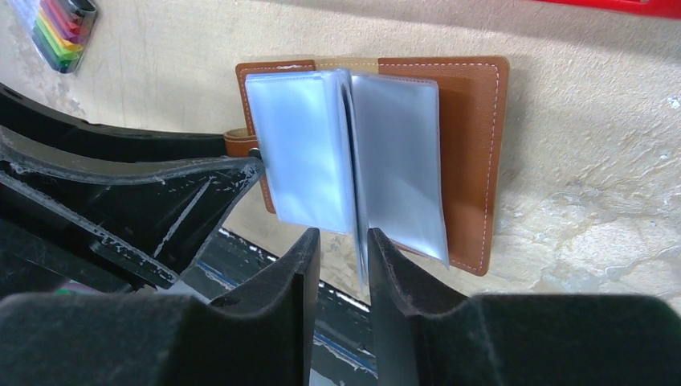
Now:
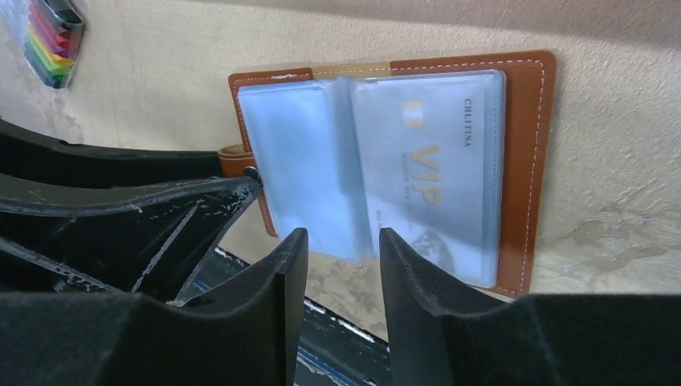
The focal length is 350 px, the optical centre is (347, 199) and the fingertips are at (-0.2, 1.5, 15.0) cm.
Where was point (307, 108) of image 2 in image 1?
[309, 96]
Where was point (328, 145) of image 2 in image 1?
[327, 131]
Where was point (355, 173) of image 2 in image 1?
[351, 156]
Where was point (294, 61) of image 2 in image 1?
[305, 53]
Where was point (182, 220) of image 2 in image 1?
[197, 194]
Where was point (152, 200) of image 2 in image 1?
[173, 174]
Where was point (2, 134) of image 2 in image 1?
[36, 112]
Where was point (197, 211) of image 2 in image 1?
[209, 187]
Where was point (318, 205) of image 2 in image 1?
[315, 185]
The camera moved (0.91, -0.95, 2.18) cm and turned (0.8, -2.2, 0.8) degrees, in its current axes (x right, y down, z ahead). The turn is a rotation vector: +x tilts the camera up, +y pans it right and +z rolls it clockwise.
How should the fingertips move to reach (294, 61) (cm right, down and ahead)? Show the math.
Same point in image 1: (305, 53)
Lens distortion: small
With the camera's turn undone = (305, 53) rotated by (-0.8, 2.2, -0.8) degrees = (317, 60)
Shift in x = 317 - 294 = 23 px
Pixels from centre = 317 - 347 = -30 px
Depth = (focal length × move right - pixels from centre × move ahead) / shift = (350 × 0.91 - (-30) × 2.18) / 23 = (318.5 - (-65.4)) / 23 = 383.9 / 23 = 16.7 cm
Right of the camera = (x - centre x) × depth / focal length = (294 - 347) × 16.7 / 350 = -2.5 cm
Down from the camera = (y - centre y) × depth / focal length = (61 - 199) × 16.7 / 350 = -6.6 cm
From the fingertips = (right, down, depth) - fingertips = (-2.5, -6.6, 16.7) - (-0.2, 1.5, 15.0) = (-2.3, -8.1, 1.7) cm
Between the fingers? no
